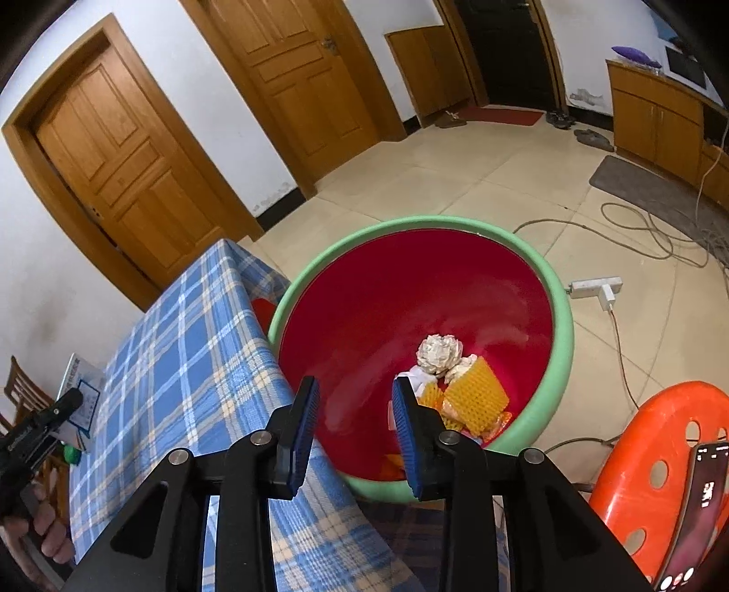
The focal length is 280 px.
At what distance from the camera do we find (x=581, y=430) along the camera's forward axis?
45.4 centimetres

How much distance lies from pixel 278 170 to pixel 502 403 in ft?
5.762

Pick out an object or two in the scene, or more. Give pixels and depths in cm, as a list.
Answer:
- green-rimmed red bin (562, 318): 13.3 cm

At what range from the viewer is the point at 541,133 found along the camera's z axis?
1277 millimetres

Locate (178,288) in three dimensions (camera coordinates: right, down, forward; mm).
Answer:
(-291, -38, 388)

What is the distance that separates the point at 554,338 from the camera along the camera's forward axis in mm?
129

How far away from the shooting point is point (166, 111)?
0.986 m

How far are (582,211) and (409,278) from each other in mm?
1041

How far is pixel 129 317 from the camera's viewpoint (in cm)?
142.9

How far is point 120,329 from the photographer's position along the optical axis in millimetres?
1409

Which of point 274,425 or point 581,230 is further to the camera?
point 581,230

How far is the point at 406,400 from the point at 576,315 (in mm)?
790

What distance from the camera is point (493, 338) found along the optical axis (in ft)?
1.067

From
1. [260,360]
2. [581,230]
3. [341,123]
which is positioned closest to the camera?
[260,360]

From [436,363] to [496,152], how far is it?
1.525m

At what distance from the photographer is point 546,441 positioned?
486 millimetres

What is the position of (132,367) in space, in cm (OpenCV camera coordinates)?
(-33.3, 8.3, 31.1)

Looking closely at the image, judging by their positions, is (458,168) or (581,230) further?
(458,168)
